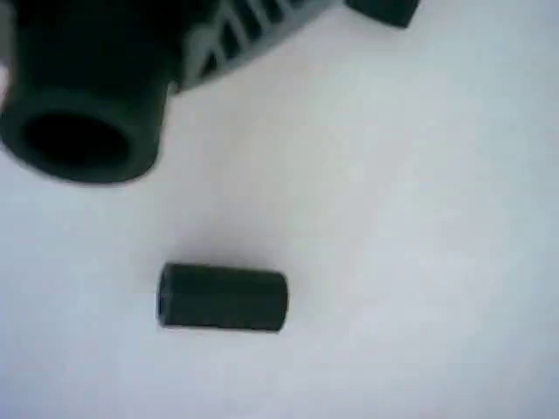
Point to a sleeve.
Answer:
(82, 131)

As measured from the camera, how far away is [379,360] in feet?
0.662

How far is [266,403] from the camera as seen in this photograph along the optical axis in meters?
0.200

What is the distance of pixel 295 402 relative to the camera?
199mm

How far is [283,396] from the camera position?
0.658ft

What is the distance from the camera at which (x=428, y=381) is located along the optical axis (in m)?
0.194

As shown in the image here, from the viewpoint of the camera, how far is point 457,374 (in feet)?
0.635

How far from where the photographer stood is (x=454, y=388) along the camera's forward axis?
19.1 cm

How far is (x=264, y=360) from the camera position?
210 mm
